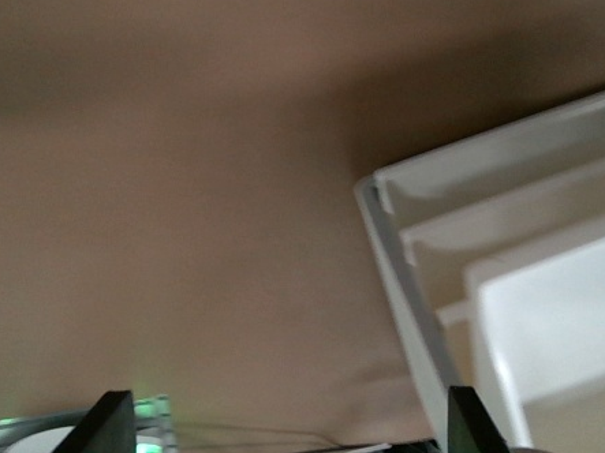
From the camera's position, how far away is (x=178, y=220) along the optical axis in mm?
428

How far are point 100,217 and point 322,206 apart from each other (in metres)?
0.18

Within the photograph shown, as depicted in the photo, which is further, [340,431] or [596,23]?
[340,431]

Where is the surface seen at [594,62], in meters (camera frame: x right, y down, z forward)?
(0.233, -0.131, 0.403)

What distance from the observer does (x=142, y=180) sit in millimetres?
395

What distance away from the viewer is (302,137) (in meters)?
0.40

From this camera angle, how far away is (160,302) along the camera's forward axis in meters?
0.49

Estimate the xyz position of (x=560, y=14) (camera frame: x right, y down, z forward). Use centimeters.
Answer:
(18.8, -15.5, 36.8)

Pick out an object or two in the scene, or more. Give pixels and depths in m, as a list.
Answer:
- cabinet (570, 273): 0.297 m

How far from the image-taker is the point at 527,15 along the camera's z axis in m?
0.36

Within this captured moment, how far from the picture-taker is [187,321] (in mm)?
518

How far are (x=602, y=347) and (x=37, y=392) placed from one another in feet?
1.67

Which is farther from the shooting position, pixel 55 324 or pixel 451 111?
pixel 55 324

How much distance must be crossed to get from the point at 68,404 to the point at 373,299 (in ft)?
1.10

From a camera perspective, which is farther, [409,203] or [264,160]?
[409,203]

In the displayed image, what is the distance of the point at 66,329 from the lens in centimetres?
49.0

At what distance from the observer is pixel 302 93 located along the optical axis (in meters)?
0.37

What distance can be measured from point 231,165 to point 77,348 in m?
0.25
